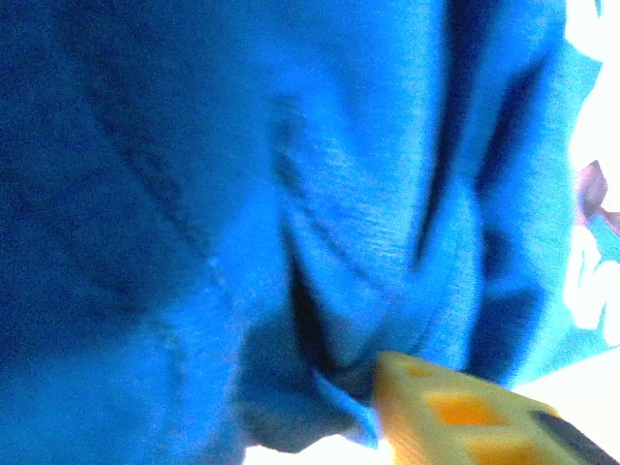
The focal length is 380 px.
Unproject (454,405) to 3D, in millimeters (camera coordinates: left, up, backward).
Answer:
(-27, -32, -69)

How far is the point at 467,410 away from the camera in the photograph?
67 mm

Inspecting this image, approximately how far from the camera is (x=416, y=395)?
69 mm

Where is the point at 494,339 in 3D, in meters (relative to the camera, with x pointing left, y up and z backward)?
(-0.048, -0.028, -0.098)

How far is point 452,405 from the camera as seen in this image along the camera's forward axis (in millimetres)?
69

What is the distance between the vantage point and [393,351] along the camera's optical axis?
86mm

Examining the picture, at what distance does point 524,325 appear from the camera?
0.096m

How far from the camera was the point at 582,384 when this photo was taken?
0.176 meters

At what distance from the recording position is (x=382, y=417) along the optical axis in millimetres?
71

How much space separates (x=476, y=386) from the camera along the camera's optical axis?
71 millimetres

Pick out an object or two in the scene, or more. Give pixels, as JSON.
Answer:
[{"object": "t-shirt", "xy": [242, 194]}]
